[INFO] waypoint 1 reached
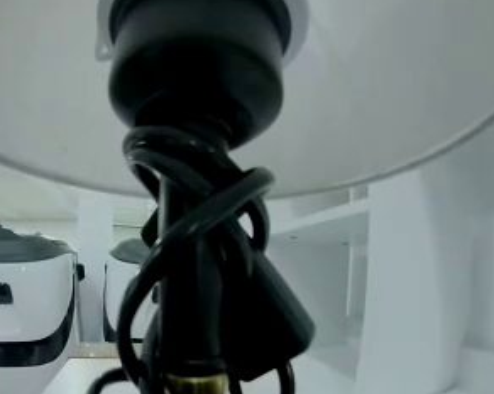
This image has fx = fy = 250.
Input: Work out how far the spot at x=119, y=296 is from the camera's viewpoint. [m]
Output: 0.867 m
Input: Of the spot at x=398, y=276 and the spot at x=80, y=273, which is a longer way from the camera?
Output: the spot at x=80, y=273
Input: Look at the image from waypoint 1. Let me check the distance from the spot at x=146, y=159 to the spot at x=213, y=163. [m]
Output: 0.020 m
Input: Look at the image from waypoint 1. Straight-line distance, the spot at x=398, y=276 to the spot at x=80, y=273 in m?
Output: 1.497 m
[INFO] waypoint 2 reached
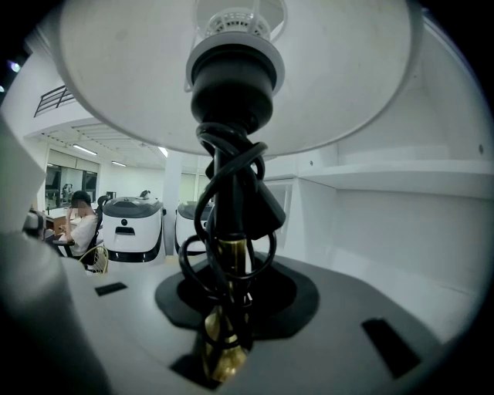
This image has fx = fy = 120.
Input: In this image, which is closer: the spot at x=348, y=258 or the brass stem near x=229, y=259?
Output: the brass stem near x=229, y=259
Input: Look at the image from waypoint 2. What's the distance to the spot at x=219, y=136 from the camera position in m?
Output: 0.070 m
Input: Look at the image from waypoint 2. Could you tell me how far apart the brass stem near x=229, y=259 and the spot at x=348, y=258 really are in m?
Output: 0.481 m
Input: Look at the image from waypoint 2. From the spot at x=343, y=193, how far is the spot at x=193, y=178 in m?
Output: 4.998 m
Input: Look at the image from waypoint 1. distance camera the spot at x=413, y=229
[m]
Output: 0.291 m
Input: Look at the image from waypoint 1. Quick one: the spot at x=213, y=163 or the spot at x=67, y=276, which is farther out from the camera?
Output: the spot at x=67, y=276
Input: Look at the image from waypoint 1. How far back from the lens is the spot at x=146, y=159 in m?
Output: 0.076 m
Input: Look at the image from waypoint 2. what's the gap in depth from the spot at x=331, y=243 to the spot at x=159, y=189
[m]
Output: 3.776 m
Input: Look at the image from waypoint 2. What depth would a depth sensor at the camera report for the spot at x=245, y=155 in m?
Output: 0.069 m
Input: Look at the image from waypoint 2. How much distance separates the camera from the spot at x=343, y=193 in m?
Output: 0.362 m
